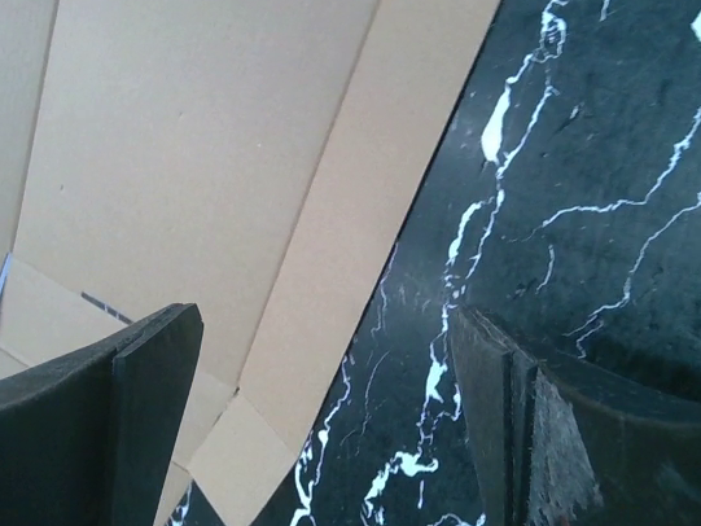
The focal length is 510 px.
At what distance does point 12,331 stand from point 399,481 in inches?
11.67

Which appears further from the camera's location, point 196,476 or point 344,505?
point 196,476

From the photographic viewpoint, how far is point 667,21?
148 mm

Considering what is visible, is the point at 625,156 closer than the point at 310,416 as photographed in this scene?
Yes

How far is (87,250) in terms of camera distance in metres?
0.32

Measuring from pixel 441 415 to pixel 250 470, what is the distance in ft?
0.47

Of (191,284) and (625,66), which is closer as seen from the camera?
(625,66)

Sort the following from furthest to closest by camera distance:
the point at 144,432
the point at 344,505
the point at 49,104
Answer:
the point at 49,104 → the point at 344,505 → the point at 144,432

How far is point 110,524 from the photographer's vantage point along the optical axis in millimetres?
95

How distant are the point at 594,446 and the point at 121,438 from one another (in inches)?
3.28

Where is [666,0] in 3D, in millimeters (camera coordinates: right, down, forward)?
(94, -78, 148)

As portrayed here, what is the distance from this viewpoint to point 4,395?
0.07m

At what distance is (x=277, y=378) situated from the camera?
278 millimetres

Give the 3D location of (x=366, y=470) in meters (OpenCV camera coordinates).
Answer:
(0.007, 0.095, 0.234)

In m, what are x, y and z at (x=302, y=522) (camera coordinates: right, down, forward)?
(-0.025, 0.136, 0.267)

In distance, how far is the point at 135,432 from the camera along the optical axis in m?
0.10

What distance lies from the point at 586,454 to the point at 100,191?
313 mm

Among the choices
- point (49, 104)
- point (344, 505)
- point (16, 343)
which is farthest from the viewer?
point (16, 343)

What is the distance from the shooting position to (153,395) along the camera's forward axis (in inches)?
4.50

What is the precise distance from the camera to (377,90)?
234 millimetres

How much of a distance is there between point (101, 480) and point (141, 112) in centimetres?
24.6

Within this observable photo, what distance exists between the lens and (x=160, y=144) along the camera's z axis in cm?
29.2

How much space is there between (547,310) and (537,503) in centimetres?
9.5
